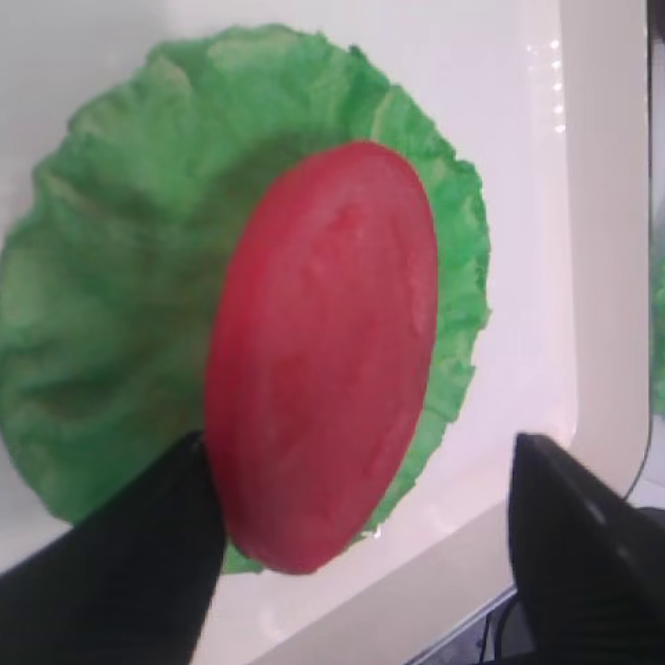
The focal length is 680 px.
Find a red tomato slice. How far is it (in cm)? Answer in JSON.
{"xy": [323, 362], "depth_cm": 11.5}
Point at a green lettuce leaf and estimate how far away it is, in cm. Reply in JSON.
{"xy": [86, 320], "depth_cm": 12.7}
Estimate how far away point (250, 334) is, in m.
0.10
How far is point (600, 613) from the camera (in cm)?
8.1
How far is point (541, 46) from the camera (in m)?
0.21
